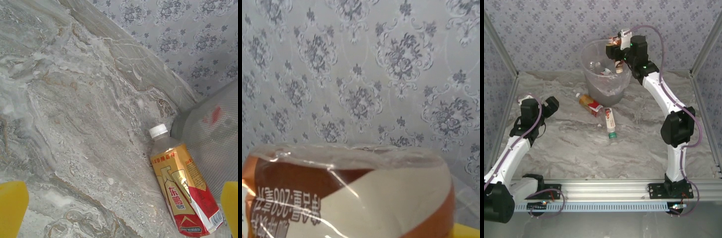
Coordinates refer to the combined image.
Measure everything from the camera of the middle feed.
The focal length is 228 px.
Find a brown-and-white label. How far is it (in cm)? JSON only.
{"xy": [346, 215], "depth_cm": 5.1}
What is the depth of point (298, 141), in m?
0.436
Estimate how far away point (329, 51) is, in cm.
29.2
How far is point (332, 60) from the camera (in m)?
0.297
